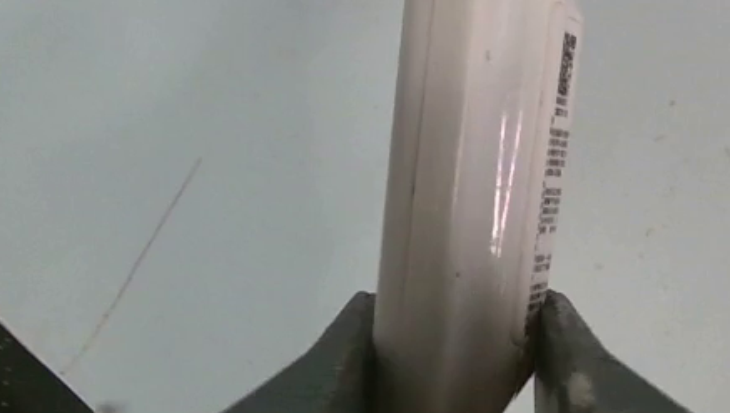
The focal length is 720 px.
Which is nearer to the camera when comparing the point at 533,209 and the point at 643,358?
the point at 533,209

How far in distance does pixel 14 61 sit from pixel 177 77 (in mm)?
46

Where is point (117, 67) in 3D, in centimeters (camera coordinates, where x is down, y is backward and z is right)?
(-4.4, -24.0, -7.7)

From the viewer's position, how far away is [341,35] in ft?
0.853

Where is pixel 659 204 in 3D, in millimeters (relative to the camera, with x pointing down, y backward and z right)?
(-1, -282, 121)

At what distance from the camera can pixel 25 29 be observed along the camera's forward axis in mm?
235

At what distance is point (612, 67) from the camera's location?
0.287 meters

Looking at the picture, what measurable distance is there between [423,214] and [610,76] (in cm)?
20.1

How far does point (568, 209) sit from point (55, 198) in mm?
176

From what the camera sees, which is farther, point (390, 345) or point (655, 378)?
point (655, 378)

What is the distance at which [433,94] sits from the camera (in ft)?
0.369

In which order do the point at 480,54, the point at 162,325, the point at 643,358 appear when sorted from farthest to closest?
the point at 643,358, the point at 162,325, the point at 480,54

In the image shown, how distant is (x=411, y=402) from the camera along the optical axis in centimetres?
11.8

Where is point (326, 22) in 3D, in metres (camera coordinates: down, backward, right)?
(-0.065, -0.259, -0.012)

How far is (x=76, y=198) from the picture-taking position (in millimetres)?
231

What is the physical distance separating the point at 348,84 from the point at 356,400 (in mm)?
167

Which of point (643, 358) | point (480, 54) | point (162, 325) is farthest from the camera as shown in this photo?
point (643, 358)

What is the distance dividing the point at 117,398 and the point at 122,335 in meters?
0.019

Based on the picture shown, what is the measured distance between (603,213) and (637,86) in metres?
0.058

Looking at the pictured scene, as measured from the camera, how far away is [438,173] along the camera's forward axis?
113 mm

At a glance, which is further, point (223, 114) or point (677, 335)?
point (677, 335)

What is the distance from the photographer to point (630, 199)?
0.279 metres

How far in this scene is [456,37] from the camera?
0.361ft
